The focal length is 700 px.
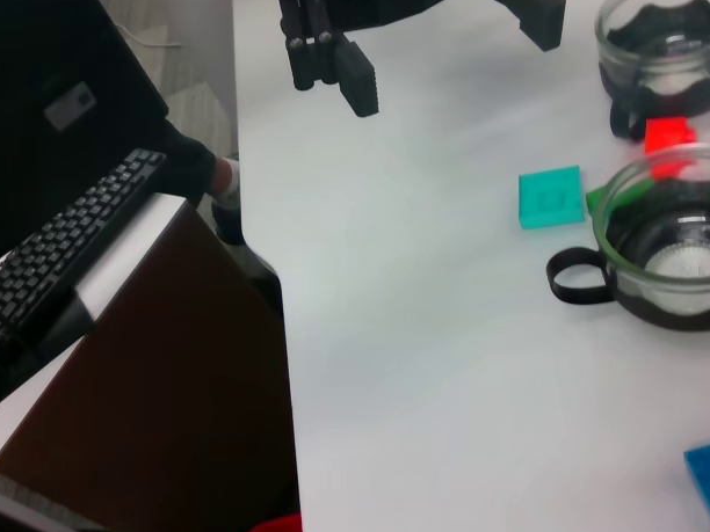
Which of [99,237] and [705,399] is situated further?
[99,237]

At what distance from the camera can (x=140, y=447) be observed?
0.855 m

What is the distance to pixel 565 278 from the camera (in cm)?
34.6

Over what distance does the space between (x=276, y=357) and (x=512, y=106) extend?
2.263 ft

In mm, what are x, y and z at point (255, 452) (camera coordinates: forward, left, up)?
(1035, 145, -274)

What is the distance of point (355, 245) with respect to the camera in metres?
0.414

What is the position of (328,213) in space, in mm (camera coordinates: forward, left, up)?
(439, 16, 33)

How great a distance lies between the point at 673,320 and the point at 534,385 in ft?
0.216

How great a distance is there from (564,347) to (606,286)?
3.4cm

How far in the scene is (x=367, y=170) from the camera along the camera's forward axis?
0.449 meters

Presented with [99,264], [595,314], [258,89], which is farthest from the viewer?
[99,264]

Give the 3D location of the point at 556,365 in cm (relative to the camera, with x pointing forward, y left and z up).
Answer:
(32.1, -9.2, -4.6)

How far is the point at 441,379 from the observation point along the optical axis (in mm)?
339

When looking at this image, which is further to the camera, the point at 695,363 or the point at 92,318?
the point at 92,318

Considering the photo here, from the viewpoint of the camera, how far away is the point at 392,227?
0.411 m

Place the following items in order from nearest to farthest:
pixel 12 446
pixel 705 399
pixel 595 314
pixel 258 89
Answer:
pixel 705 399 → pixel 595 314 → pixel 258 89 → pixel 12 446

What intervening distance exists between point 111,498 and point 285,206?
1.772ft

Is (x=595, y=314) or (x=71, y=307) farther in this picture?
(x=71, y=307)

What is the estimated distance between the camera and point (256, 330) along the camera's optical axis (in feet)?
3.288

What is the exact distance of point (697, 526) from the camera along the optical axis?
262 mm

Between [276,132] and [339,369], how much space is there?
21.6 cm

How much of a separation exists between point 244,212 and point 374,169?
0.093m

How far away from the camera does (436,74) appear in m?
0.481
